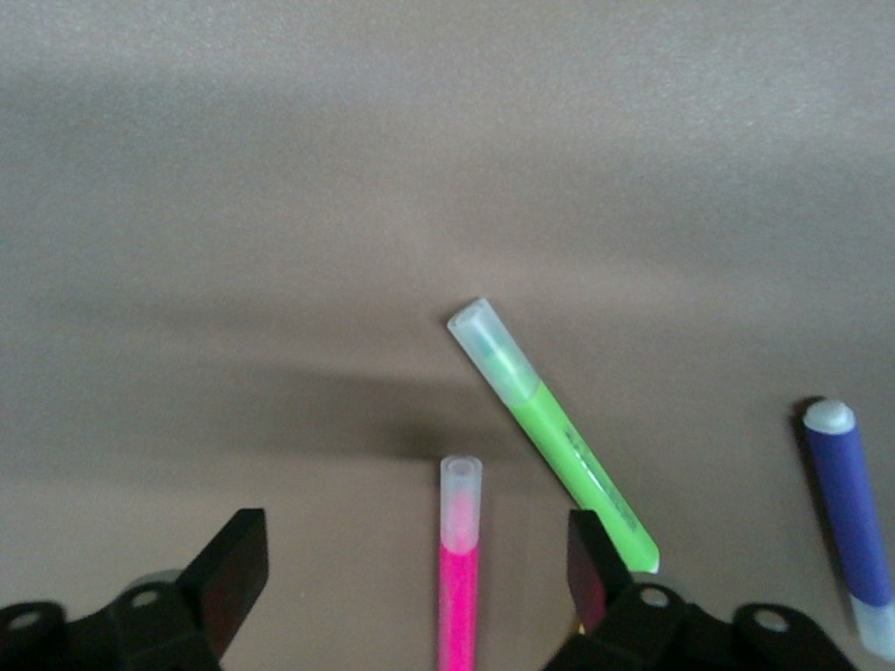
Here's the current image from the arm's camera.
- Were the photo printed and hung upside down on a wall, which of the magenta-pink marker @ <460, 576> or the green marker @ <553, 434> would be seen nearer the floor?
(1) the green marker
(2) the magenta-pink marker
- 1
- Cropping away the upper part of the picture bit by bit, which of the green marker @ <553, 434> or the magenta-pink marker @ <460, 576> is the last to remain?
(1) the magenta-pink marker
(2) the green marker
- 1
